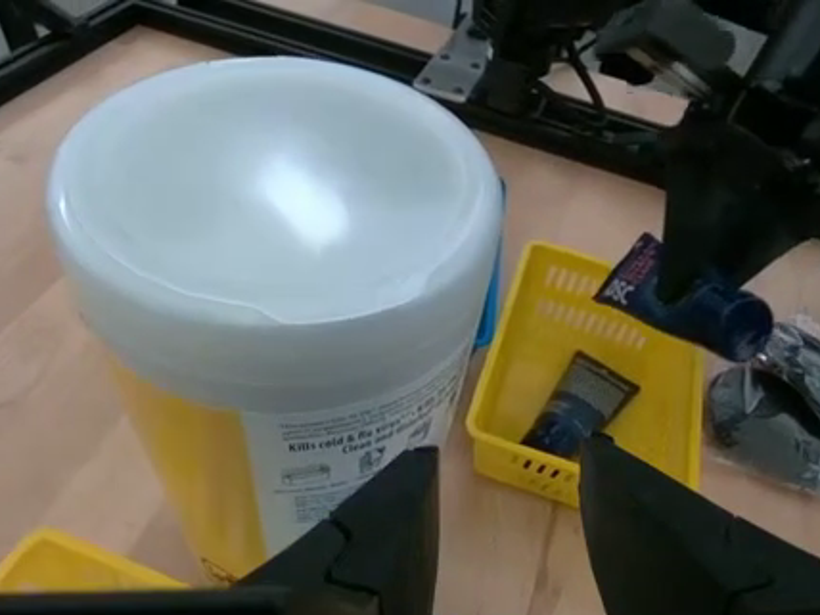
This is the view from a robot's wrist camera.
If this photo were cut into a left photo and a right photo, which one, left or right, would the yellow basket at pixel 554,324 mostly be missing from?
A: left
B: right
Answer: A
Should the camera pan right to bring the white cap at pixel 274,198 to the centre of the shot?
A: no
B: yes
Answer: A
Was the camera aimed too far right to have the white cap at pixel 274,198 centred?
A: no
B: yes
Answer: B
